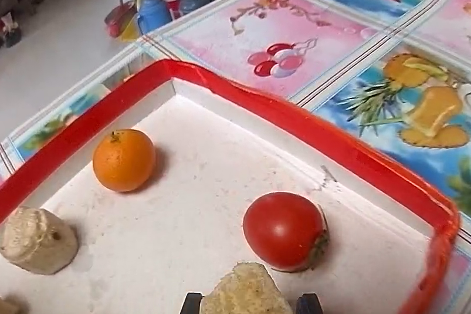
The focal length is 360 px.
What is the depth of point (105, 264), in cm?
17.0
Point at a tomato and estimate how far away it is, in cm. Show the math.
Location: (283, 231)
Endpoints: (252, 202), (318, 257)
Size in pixels = √((318 − 252)² + (257 − 202)²) = 86 px
Real size ≈ 3.5 cm
Distance from the camera = focal length × real size ÷ size in pixels = 360 × 3.5 ÷ 86 = 14.7 cm
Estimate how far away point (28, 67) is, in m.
1.963
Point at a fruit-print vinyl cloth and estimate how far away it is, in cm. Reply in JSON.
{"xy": [420, 64], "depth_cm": 22.8}
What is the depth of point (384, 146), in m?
0.190
